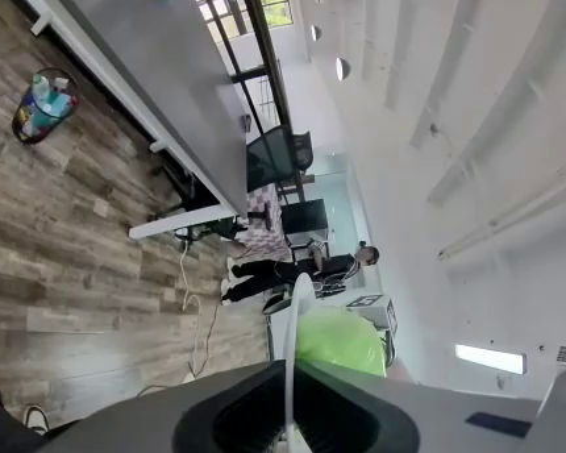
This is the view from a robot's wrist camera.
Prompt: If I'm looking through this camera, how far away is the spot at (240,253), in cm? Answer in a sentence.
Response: Along the camera's viewing axis, the spot at (240,253) is 251.5cm out.

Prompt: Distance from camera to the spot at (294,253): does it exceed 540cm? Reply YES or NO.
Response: NO

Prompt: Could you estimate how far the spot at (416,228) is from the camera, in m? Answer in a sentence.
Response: Seen from the camera, the spot at (416,228) lies at a depth of 3.487m.

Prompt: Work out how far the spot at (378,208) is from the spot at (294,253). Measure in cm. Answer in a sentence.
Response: distance from the spot at (378,208) to the spot at (294,253) is roughly 261.6cm

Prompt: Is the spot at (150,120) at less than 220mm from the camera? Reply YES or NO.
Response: NO

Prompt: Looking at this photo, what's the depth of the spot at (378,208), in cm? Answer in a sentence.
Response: Measured from the camera, the spot at (378,208) is 390.2cm away.

